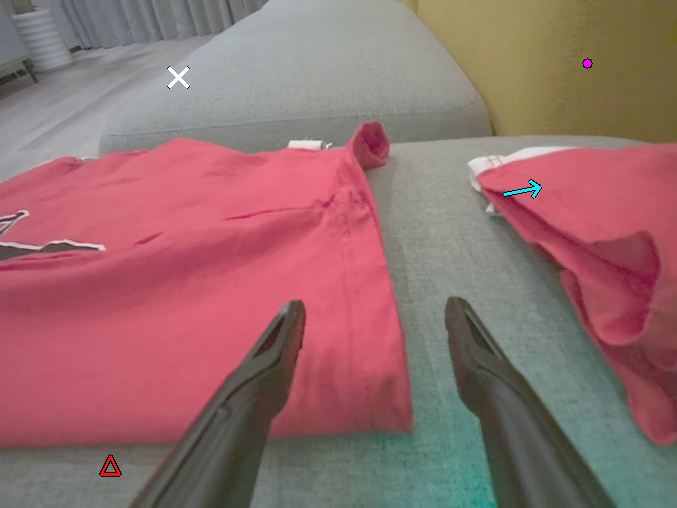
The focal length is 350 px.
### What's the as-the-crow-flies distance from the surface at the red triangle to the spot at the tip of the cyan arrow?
They're about 7.2 in apart.

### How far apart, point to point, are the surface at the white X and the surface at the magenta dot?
The distance is about 21.6 in.

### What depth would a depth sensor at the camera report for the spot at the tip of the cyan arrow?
Estimated at 5.6 in.

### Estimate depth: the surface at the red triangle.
That's 4.1 in.

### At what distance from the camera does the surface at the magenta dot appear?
Depth: 13.4 in.

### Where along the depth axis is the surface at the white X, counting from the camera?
That's 22.3 in.

